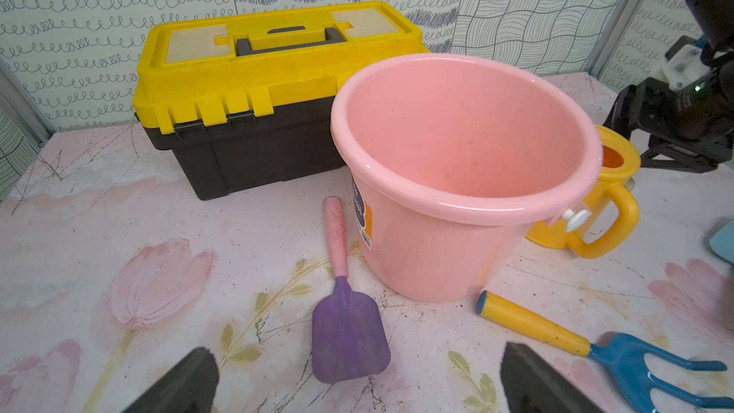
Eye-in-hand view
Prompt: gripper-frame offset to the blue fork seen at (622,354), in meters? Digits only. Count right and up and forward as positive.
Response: (0.253, -0.175, 0.131)

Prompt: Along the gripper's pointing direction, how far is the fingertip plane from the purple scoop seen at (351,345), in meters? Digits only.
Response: 0.138

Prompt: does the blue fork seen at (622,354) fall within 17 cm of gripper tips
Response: no

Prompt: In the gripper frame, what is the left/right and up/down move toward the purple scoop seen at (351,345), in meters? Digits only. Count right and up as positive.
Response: (-0.007, -0.172)

